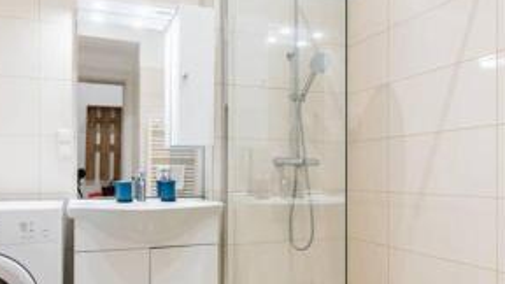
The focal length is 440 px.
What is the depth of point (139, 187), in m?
2.195
